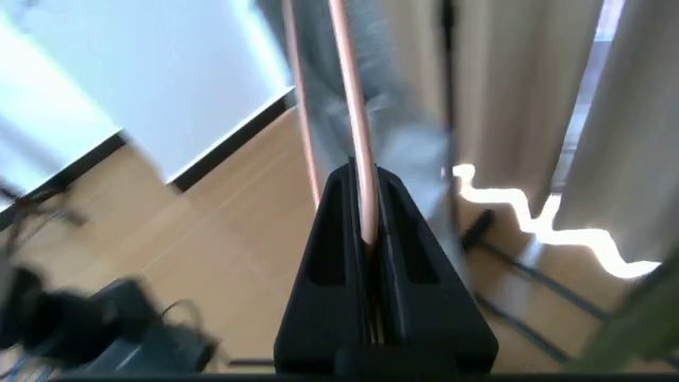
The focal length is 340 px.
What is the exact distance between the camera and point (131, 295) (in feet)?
1.575

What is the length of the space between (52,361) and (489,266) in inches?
40.63

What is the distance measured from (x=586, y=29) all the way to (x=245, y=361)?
1299 millimetres

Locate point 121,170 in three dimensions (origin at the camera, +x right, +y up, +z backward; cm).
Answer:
(-130.7, 14.5, -208.4)

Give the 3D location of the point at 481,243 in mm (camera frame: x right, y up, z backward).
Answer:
(456, -157, -1107)

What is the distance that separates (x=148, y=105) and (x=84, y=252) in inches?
33.42

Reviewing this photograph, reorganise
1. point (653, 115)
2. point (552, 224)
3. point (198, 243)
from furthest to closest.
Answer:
1. point (198, 243)
2. point (552, 224)
3. point (653, 115)

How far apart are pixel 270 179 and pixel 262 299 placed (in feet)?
1.897

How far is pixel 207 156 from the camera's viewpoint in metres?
1.871

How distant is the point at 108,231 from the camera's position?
5.944 feet

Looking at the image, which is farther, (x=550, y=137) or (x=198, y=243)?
(x=198, y=243)

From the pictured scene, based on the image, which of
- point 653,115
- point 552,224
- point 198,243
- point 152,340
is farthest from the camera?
point 198,243

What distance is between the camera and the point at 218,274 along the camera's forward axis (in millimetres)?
1432

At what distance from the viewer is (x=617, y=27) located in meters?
0.598

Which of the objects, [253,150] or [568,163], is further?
[253,150]

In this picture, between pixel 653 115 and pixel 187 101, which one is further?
pixel 187 101

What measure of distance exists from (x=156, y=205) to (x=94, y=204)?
485 mm

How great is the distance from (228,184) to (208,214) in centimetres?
18.0

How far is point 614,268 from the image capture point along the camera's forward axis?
3.102ft

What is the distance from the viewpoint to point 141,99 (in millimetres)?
1574

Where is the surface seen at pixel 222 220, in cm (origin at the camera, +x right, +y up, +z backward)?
(-53.4, -12.0, -160.5)

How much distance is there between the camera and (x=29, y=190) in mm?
2019

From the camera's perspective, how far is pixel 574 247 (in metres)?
1.009
